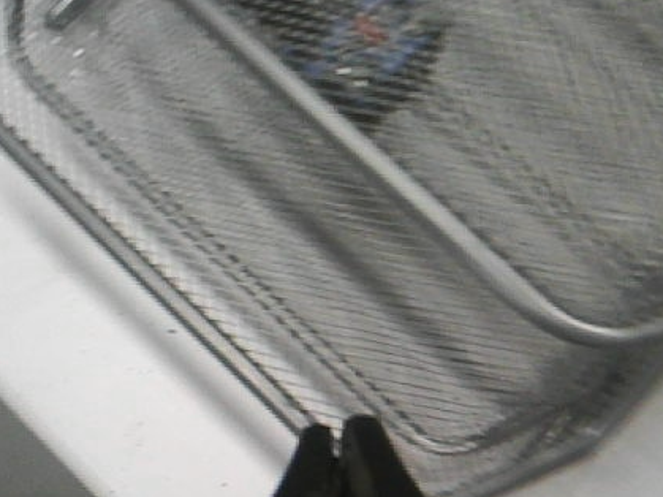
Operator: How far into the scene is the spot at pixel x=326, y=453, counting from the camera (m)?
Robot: 0.10 m
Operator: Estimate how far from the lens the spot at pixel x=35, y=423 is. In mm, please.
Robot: 300 mm
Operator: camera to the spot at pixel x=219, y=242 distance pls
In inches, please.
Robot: 13 in
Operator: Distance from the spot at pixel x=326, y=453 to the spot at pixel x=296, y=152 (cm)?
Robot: 24 cm
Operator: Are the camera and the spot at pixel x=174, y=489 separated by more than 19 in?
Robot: no
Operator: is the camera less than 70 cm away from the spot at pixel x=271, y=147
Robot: yes
